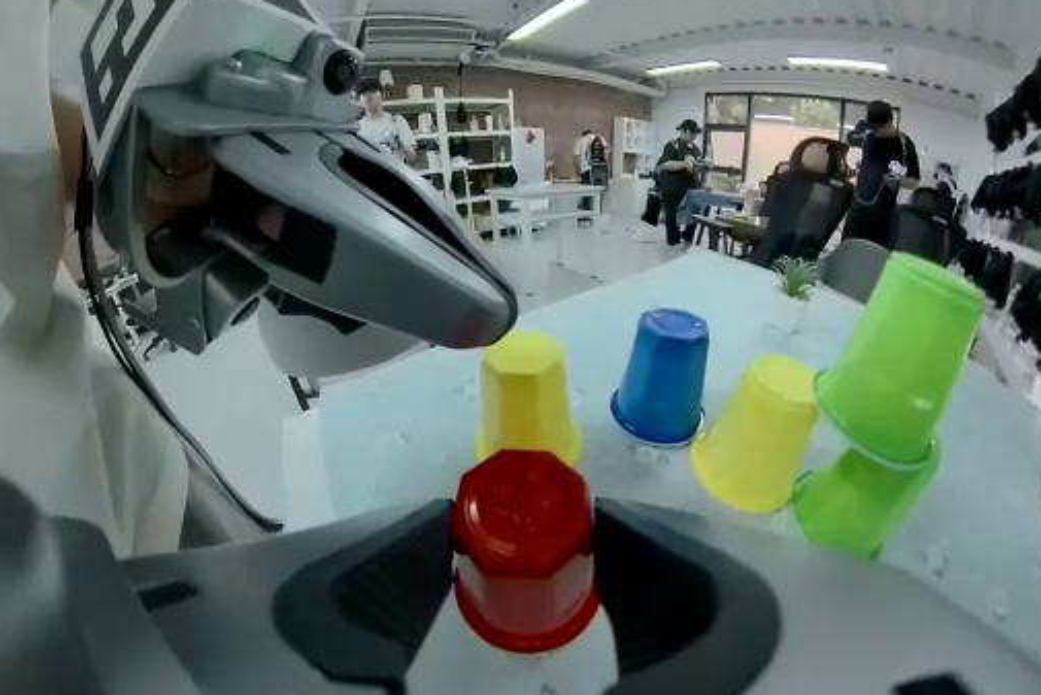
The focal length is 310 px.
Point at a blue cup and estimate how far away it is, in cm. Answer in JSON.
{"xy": [658, 399], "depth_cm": 19.4}
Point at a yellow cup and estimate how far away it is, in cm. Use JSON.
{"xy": [751, 452], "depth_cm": 14.4}
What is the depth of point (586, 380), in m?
0.275
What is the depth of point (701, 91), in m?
3.950
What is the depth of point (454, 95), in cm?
336.0
